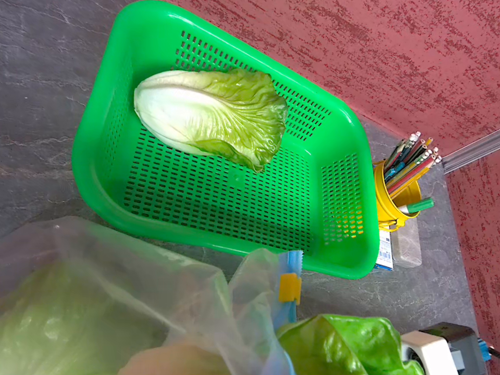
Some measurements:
The real width of the green basket at (164,193) is roughly 37.1 centimetres.
From the look of it, the green basket at (164,193) is 36.8 centimetres from the camera.
